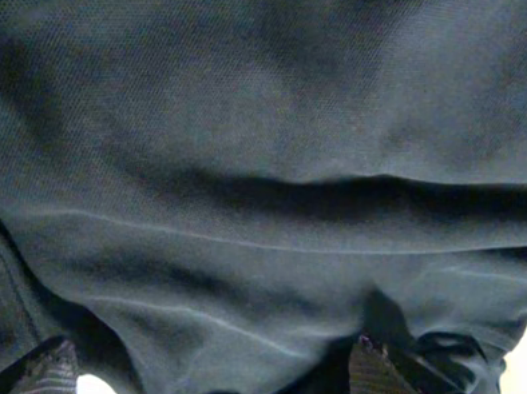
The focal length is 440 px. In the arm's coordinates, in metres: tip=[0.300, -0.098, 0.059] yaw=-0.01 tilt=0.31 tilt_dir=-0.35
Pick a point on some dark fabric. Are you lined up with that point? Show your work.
Dark fabric: pixel (206, 166)
Where the gripper would land: (159, 209)
Gap right in the image ≈ 0.018 m
Gap up in the image ≈ 0.011 m
Image right, in the arm's axes = (cos(yaw), sin(yaw)) = (cos(-0.01), sin(-0.01)) = (1.000, -0.010)
Image up, in the arm's axes = (-sin(yaw), cos(yaw)) = (0.010, 1.000)
Move = gap right × image right + gap up × image up = 0.018 × (1.000, -0.010) + 0.011 × (0.010, 1.000) = (0.018, 0.011) m
New position = tip + move = (0.300, -0.098) + (0.018, 0.011) = (0.318, -0.087) m
Length of the move = √(0.018² + 0.011²) = 0.021 m
Lined up (within 0.02 m)? 0.021 ≥ 0.02, so no
